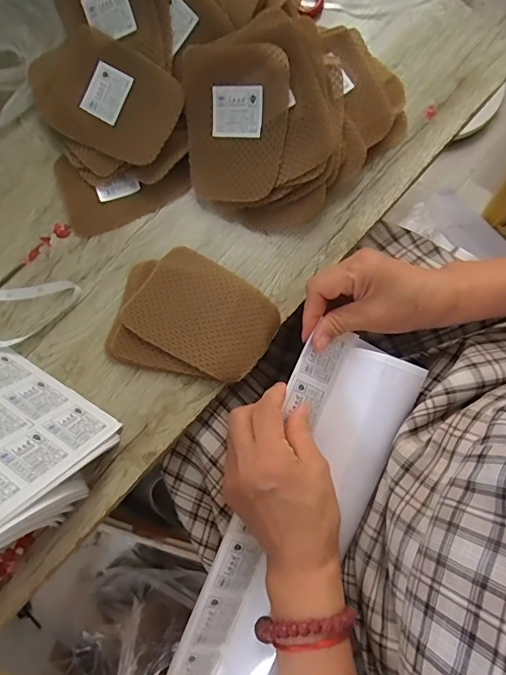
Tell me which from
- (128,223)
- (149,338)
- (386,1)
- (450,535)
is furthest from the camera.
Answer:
(386,1)

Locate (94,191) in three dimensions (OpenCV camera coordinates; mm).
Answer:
(-153, -140, 433)

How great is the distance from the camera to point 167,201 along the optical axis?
0.433 m

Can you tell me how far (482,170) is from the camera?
1.074 metres

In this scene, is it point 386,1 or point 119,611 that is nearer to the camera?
point 386,1

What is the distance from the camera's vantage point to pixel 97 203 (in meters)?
0.433

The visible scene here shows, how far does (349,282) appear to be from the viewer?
0.344 metres

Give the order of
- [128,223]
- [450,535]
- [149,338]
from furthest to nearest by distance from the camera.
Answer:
[128,223], [149,338], [450,535]

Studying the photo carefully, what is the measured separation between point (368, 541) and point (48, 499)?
230 mm

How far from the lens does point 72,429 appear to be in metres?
0.355

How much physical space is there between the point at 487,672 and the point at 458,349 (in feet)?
0.828

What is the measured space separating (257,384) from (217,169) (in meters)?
0.206

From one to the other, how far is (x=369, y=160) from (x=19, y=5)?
371mm

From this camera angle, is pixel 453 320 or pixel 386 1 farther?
pixel 386 1

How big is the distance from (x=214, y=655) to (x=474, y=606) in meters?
0.249

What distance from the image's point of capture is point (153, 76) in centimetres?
41.1

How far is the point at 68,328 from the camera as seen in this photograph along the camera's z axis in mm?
408

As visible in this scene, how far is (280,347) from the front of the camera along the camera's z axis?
0.499 m

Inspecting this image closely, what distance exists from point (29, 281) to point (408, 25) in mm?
472

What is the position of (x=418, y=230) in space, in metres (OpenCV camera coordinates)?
(0.363, -0.233, 0.986)

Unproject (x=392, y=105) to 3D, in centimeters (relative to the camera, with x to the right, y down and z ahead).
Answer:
(13.2, -22.0, 42.6)

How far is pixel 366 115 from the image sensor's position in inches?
16.42

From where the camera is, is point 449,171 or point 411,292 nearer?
point 411,292
